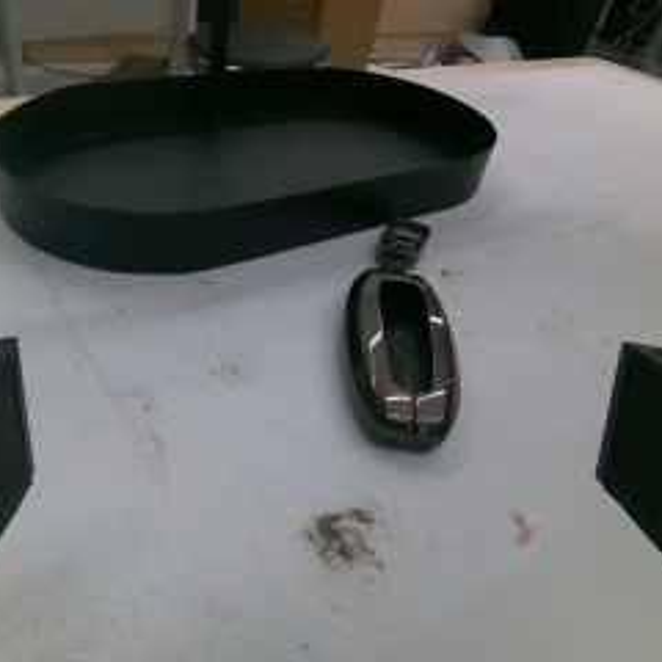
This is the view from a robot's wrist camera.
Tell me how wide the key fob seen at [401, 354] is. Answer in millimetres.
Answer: 38 millimetres.
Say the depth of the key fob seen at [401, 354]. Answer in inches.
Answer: 9 inches.
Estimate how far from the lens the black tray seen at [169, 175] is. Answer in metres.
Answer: 0.33 metres.
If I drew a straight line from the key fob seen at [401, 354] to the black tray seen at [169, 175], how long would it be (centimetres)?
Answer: 18 centimetres.
